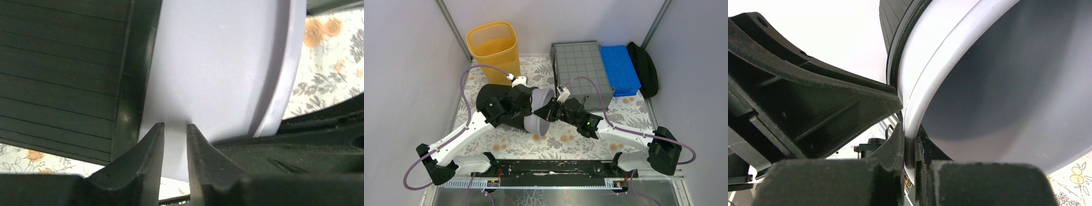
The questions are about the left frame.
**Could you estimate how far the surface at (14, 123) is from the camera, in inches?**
About 6.3 in

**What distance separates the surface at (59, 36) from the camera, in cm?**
About 13.8 cm

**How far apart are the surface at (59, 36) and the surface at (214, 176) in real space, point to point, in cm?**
About 11.5 cm

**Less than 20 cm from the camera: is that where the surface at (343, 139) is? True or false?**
True

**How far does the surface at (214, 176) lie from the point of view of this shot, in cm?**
About 7.6 cm

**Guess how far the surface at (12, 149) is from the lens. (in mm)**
About 338 mm

